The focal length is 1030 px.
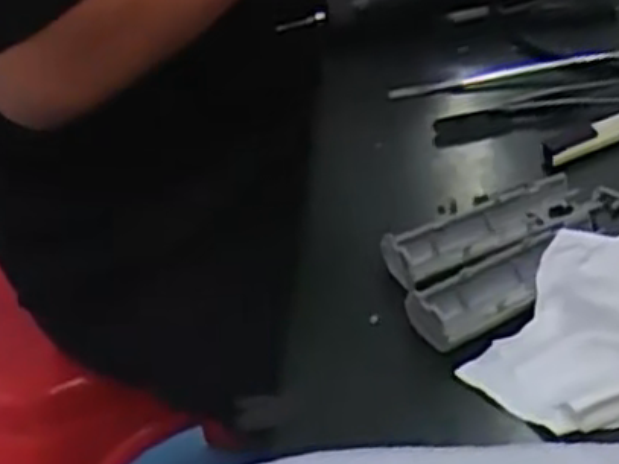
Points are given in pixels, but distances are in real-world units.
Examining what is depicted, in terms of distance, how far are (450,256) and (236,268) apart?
371mm

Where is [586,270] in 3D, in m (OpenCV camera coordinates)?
(0.117, 0.016, 0.429)

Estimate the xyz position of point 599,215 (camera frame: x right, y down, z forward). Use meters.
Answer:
(0.142, -0.008, 0.495)

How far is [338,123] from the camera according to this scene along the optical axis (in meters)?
0.739

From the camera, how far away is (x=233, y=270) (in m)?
0.826

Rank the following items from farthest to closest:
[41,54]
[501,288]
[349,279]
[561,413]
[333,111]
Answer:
1. [349,279]
2. [333,111]
3. [41,54]
4. [501,288]
5. [561,413]

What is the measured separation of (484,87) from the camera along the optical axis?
63.9 cm

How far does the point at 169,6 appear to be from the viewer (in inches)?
26.09

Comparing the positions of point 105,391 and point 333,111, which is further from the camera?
point 105,391

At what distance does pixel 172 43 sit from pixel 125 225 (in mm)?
172

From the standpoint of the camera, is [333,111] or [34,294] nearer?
[333,111]

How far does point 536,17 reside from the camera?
27.36 inches

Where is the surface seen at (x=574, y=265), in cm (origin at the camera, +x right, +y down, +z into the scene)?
(11.3, 1.5, 43.7)

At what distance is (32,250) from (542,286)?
1.673 feet

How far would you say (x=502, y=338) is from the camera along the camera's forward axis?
43.4cm

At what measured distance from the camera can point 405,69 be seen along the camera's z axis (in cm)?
70.8

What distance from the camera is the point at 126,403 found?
35.01 inches

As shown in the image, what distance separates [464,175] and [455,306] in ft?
0.403

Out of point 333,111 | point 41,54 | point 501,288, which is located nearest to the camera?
point 501,288

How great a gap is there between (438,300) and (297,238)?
13.78 inches

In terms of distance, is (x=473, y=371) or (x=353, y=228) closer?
(x=473, y=371)

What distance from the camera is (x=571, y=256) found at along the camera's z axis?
449 millimetres

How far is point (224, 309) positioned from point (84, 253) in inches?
4.64
